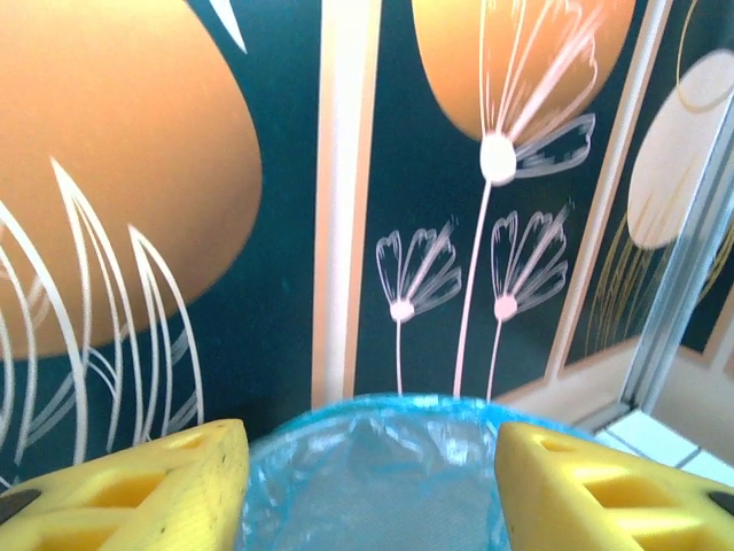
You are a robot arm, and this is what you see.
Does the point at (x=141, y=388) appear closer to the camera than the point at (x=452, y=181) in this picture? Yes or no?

Yes.

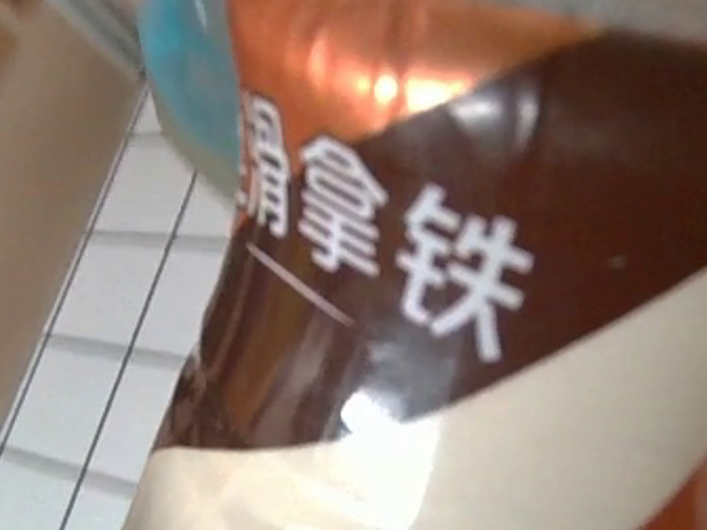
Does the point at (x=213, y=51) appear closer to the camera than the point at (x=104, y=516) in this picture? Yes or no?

Yes.

